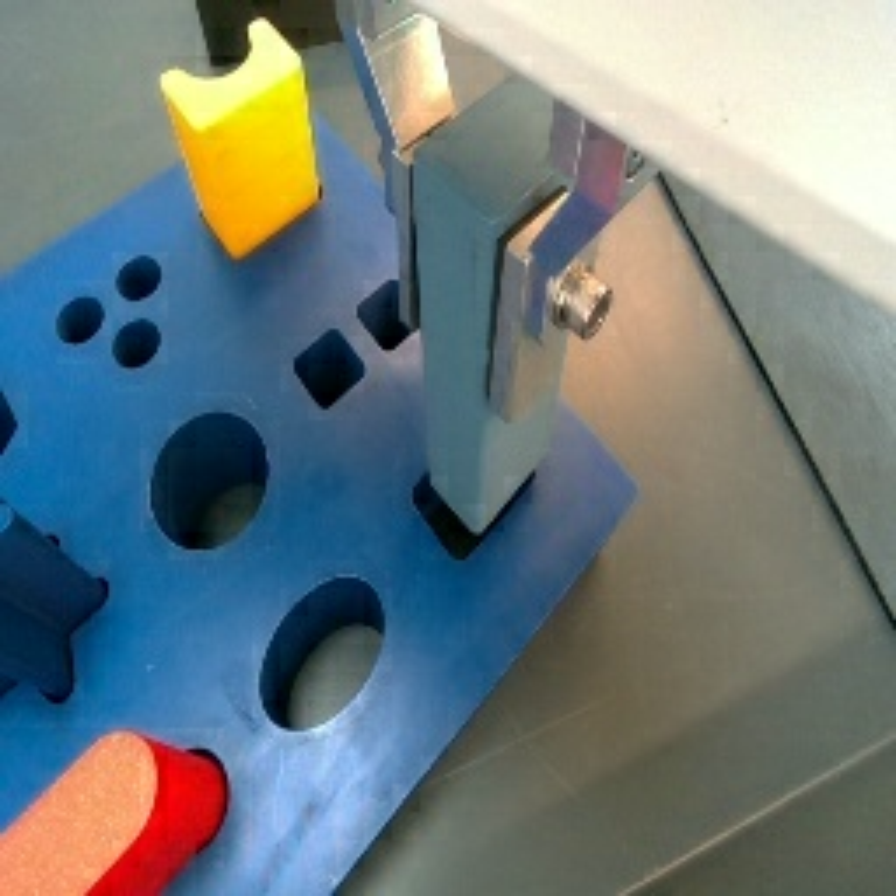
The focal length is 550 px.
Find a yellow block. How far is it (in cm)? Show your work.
Pixel: (243, 134)
Edges: (187, 158), (310, 118)
Apparent size = √((310 − 187)² + (158 − 118)²) = 129 px
Real size ≈ 5.1 cm
Distance from the camera = focal length × real size / apparent size = 550 × 5.1 / 129 = 21.7 cm
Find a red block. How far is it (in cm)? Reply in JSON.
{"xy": [131, 810], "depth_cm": 12.1}
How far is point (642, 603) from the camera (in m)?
0.249
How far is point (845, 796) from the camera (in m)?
0.215
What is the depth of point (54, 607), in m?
0.170
